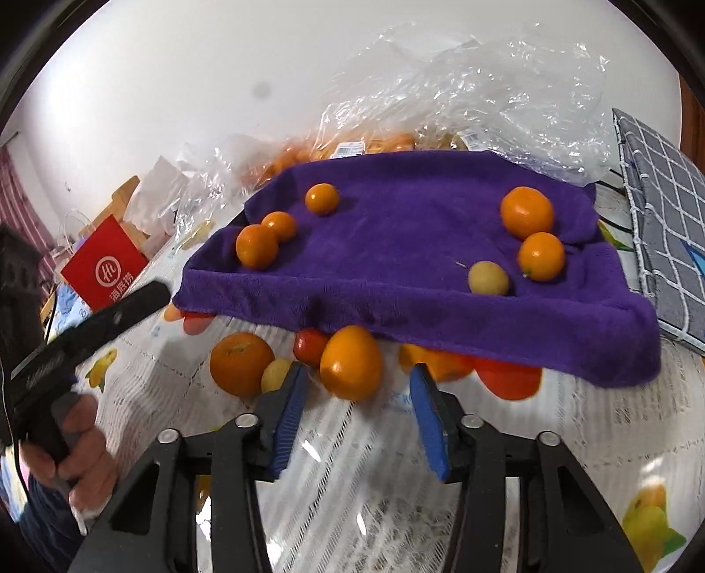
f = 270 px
To grasp the egg-shaped orange fruit seen at column 351, row 362, the gripper must open about thirty-one millimetres.
Of the small red fruit seen at column 309, row 346 and the egg-shaped orange fruit seen at column 351, row 362, the shallower in depth is the egg-shaped orange fruit.
